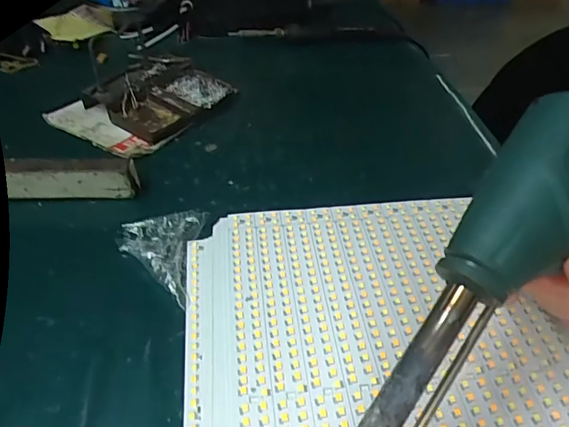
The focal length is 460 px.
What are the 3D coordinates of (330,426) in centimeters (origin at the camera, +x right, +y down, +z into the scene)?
(2.2, 9.8, 21.5)

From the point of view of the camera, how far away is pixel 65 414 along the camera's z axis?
238mm

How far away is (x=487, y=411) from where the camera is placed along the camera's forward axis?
0.718 ft

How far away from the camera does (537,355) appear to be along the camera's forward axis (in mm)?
240

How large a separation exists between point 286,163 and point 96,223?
16.3 centimetres

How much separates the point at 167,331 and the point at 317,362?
0.315 feet

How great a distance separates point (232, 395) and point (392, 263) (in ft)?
0.413

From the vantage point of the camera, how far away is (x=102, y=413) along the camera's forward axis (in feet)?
0.782

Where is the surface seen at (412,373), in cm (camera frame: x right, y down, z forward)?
(4.6, 5.7, 16.7)

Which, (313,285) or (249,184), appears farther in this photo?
(249,184)

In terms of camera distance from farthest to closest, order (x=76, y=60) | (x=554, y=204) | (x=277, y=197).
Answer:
(x=76, y=60) > (x=277, y=197) > (x=554, y=204)

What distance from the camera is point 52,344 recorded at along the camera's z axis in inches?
10.59

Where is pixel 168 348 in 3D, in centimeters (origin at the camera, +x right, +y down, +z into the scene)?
(-6.8, 7.9, 27.0)

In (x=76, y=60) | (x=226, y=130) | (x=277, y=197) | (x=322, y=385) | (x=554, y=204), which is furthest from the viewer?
(x=76, y=60)

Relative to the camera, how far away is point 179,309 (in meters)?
0.287

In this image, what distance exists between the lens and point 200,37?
1.926 ft

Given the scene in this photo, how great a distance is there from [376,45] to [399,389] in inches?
19.34

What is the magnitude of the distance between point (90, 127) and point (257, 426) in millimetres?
329

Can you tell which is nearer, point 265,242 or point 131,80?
point 265,242

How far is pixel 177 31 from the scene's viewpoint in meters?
0.594

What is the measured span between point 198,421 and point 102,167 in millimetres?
201

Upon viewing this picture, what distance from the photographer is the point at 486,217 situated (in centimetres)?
17.9

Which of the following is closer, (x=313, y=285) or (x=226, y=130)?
(x=313, y=285)
